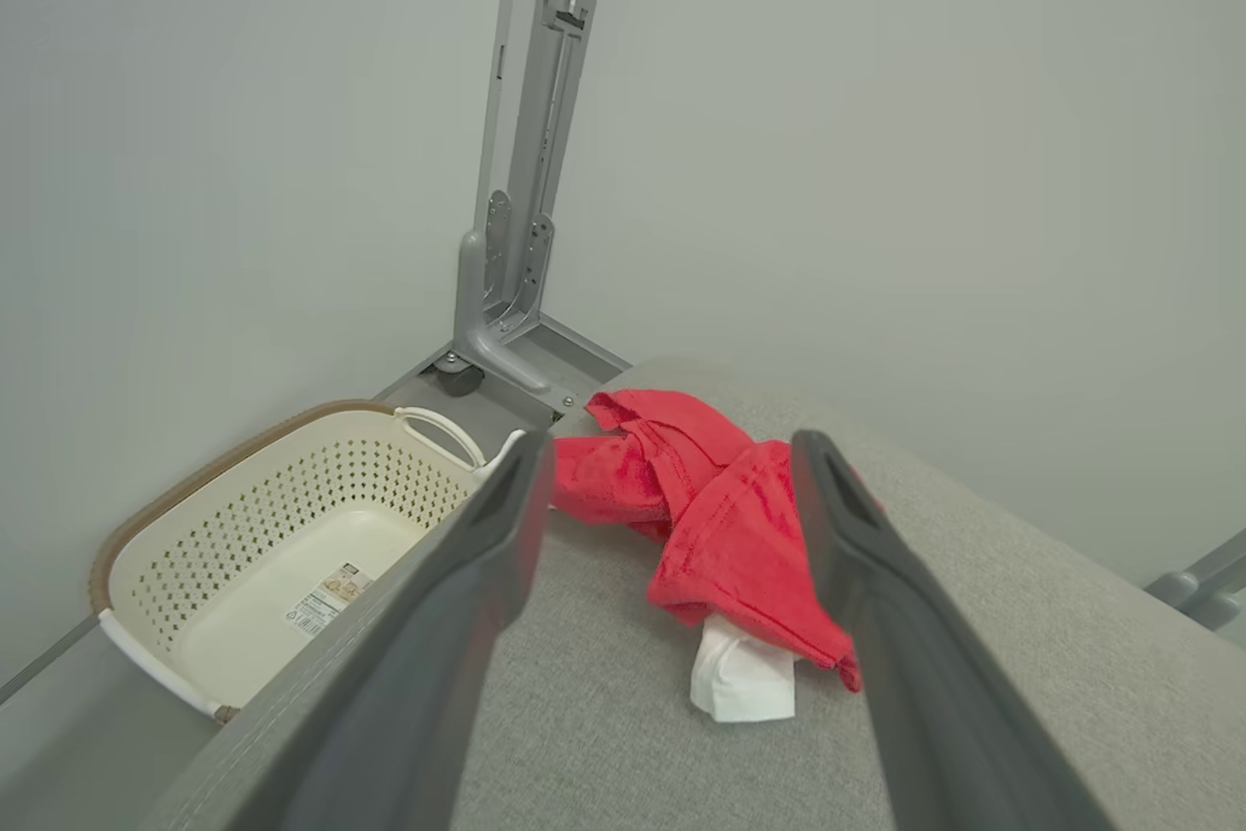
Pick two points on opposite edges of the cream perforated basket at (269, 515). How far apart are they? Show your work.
Real size ≈ 16.3 cm
Endpoints: (217, 459), (337, 588)
Size in the image = √((337 − 217)² + (588 − 459)²) = 176 px
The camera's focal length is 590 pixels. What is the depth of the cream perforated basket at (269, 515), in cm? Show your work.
Distance from the camera = focal length × real size / size in the image = 590 × 16.3 / 176 = 54.6 cm
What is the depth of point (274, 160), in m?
0.434
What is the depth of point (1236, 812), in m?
0.314
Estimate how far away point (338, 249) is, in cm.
54.4
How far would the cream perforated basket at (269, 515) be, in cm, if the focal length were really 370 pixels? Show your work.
Distance from the camera = focal length × real size / size in the image = 370 × 16.3 / 176 = 34.3 cm
